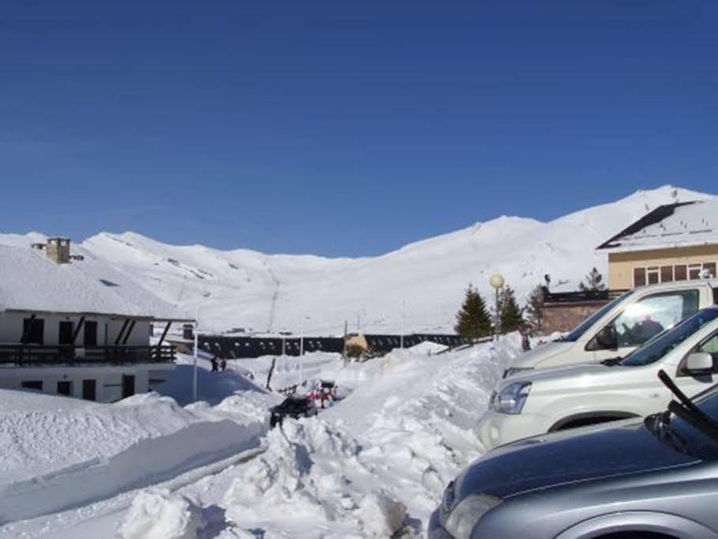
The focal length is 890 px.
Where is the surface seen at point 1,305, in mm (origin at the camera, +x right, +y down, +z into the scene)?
(-15722, 1583, 39000)

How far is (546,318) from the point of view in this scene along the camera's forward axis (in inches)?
1464

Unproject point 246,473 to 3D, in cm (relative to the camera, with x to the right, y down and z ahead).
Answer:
(-105, 190, 829)

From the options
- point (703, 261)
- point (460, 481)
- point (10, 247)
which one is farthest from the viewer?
point (10, 247)

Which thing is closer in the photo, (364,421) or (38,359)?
(364,421)

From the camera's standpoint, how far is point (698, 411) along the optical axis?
4.78 metres

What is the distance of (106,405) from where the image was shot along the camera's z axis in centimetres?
2450

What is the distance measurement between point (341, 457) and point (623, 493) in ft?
19.7

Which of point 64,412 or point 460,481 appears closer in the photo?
point 460,481

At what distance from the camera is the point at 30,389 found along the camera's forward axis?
38777 millimetres

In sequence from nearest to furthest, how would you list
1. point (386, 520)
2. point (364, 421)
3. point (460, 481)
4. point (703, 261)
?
point (460, 481) < point (386, 520) < point (364, 421) < point (703, 261)

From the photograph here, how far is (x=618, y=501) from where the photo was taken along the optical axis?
4154 millimetres

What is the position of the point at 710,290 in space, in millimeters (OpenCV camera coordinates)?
(4173, 249, 10689)

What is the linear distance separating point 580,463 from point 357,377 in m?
59.6

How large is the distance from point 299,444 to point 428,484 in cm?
154

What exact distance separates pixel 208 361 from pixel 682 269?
41.1 meters

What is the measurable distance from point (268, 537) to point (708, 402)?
11.3 ft

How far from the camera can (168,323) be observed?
5032cm

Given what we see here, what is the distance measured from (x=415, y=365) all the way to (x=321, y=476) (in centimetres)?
2906

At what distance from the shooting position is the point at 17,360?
38.2 m

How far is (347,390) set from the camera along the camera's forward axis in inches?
2414

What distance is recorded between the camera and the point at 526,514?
4302 millimetres

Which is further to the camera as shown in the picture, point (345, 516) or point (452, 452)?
point (452, 452)
